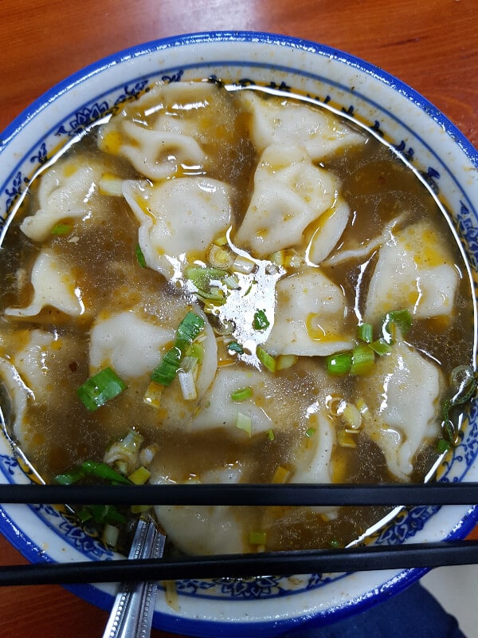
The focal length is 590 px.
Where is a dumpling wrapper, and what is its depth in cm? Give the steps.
Pixel: (401, 406)
Endpoints: (401, 479), (403, 342)
Size in the image = sqrt((403 - 401)^2 + (479 - 342)^2) = 137 px
Real size: about 5.3 cm
Depth = focal length * real size / size in the image = 590 * 5.3 / 137 = 22.8 cm
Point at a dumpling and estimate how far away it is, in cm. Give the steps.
Pixel: (171, 128)
Endpoints: (101, 149), (233, 108)
Size in the image = sqrt((233 - 101)^2 + (149 - 108)^2) = 138 px
Real size: about 5.7 cm
Depth = focal length * real size / size in the image = 590 * 5.7 / 138 = 24.4 cm
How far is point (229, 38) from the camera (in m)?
0.215
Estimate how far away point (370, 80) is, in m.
0.218
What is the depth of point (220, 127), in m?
0.243
